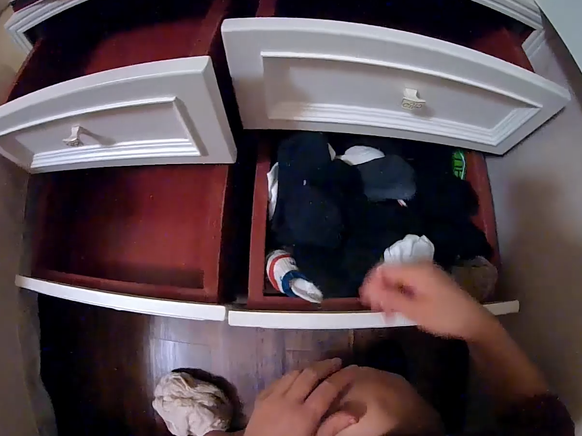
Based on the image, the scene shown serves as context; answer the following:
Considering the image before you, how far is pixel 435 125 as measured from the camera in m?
0.395

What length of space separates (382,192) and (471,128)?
0.181 meters

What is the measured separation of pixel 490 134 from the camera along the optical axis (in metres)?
0.381

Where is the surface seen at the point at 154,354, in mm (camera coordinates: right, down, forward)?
(-346, 329, 625)

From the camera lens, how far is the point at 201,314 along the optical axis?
378mm

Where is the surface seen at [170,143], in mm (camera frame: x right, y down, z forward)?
(-165, -100, 372)

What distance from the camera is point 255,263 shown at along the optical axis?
1.394ft

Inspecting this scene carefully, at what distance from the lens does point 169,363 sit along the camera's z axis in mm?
621

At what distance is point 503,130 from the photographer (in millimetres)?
363

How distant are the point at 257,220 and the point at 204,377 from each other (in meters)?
0.413

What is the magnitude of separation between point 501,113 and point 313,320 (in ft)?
1.317

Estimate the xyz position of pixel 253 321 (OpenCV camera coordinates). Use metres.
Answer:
(-0.050, 0.133, 0.368)

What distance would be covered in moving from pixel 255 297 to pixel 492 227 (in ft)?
1.381

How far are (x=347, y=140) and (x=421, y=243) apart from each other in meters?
0.213

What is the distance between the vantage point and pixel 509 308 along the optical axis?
360 mm

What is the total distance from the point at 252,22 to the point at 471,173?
46.4cm

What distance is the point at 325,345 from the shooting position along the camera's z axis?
2.044 ft

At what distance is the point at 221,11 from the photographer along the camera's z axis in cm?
30.3
